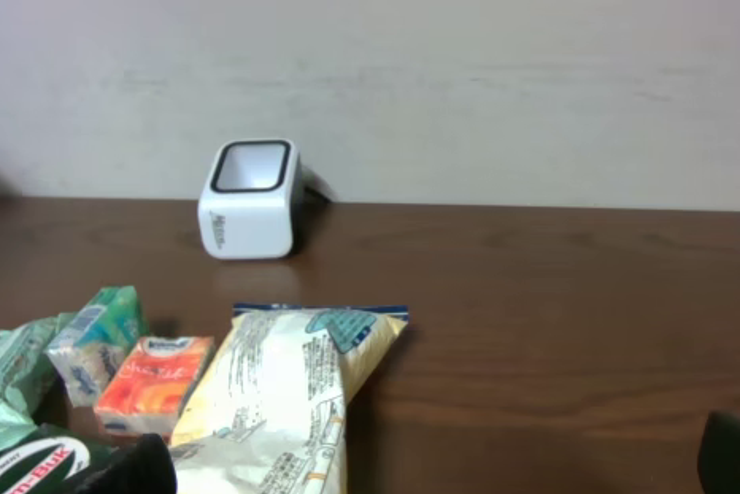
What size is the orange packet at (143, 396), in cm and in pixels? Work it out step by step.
True span ≈ 6.9 cm
Endpoints: (125, 434), (173, 339)
Span in pixels = √((173 - 125)² + (434 - 339)²) = 106 px
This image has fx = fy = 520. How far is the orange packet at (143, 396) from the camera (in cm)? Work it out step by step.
Depth = focal length · true span / span in pixels = 520 · 6.9 / 106 = 33.8 cm
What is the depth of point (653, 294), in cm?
44.1
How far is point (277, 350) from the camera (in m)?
0.298
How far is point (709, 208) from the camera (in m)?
0.588
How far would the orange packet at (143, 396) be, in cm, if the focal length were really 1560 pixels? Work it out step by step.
Depth = focal length · true span / span in pixels = 1560 · 6.9 / 106 = 101.5 cm
